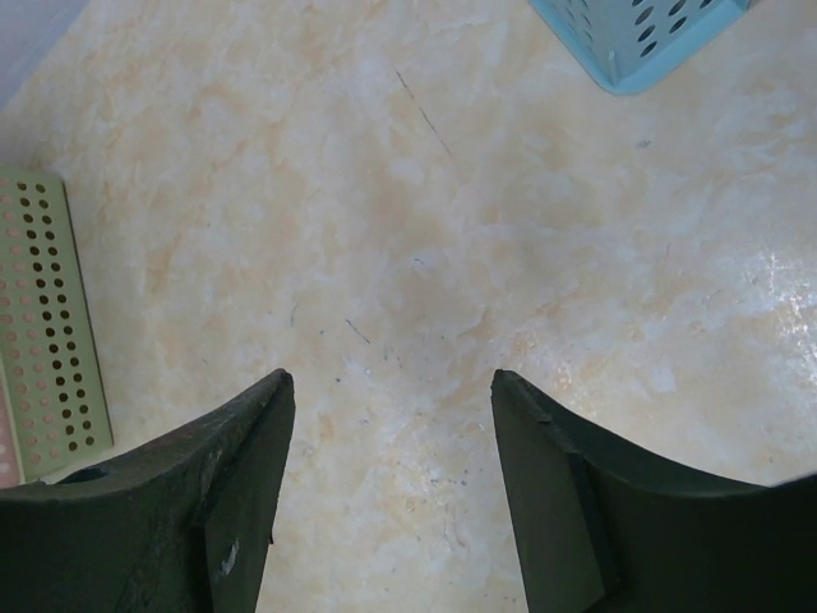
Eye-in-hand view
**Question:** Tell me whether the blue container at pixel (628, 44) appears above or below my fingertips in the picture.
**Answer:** above

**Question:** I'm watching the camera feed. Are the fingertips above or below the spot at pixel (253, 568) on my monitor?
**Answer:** above

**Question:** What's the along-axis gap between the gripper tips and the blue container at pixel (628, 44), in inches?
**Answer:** 6.0 inches

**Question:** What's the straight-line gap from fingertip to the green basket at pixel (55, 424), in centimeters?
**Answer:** 42.2 centimeters

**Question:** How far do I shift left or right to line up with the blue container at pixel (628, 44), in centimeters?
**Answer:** right: 10.2 centimeters

